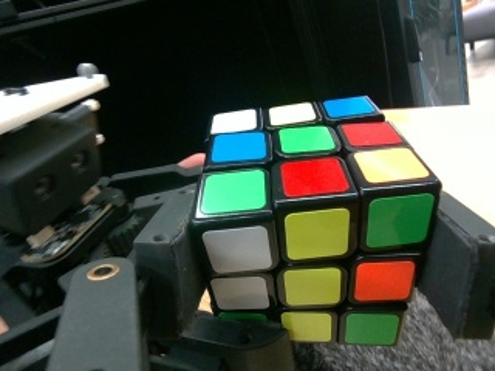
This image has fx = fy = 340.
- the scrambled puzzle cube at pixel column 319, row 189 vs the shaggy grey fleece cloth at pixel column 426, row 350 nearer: The scrambled puzzle cube
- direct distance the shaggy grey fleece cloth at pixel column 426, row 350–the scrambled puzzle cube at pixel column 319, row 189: 16 cm
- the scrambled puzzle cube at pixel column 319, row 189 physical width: 6 cm
